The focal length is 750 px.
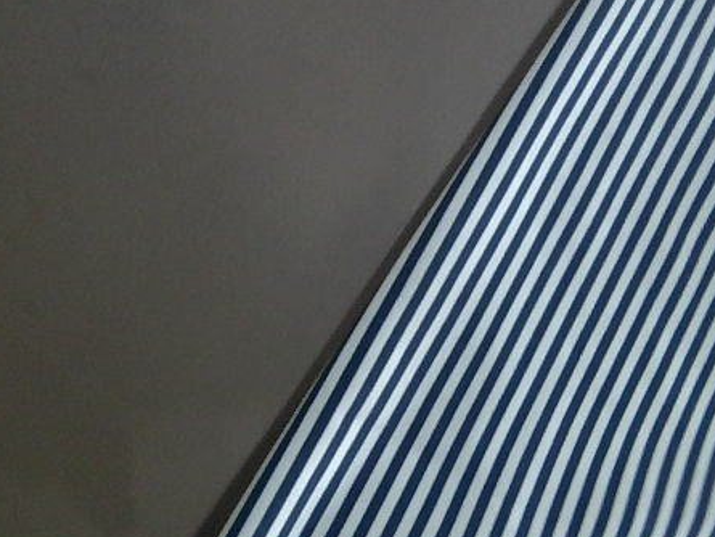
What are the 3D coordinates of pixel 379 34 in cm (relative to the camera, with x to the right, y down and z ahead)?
(0.7, -7.2, 23.1)

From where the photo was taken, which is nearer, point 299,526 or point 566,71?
point 299,526

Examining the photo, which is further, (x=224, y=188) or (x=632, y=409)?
(x=632, y=409)

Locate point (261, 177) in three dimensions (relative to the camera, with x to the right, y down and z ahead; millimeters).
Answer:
(-29, -27, 221)

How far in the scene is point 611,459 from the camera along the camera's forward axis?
238mm

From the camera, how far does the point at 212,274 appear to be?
0.710 ft

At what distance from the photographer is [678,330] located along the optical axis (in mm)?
245

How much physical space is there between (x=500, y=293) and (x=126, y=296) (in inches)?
4.42

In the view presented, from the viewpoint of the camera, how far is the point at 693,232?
0.25m

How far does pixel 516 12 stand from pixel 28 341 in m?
0.18

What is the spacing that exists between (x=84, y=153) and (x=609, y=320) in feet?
0.55

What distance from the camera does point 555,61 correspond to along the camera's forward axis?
240 millimetres

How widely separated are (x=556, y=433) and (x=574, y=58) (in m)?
0.12

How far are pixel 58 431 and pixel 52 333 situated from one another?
2.7cm

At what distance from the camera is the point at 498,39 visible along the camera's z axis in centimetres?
23.8

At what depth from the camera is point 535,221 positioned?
0.777 ft

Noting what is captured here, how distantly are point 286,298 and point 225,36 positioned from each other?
0.08 m

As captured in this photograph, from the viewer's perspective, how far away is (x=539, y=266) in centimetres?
23.6

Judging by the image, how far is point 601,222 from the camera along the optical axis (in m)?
0.24

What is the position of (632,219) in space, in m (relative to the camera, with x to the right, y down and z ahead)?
(0.089, -0.016, 0.244)

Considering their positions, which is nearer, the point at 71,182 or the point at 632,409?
the point at 71,182
